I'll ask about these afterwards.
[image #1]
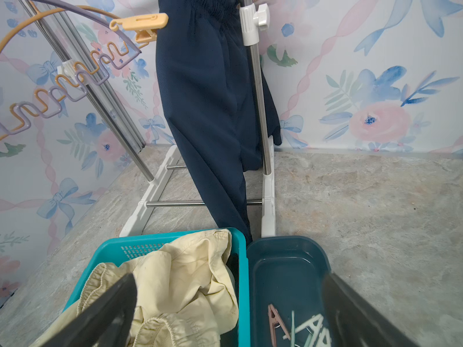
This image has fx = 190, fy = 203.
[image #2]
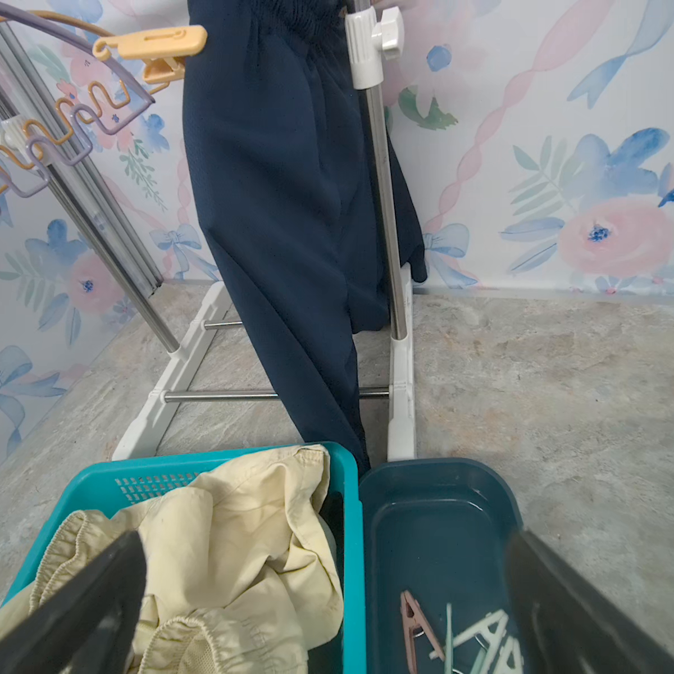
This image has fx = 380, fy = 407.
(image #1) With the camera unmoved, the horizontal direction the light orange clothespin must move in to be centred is right.
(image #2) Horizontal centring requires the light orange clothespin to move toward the right.
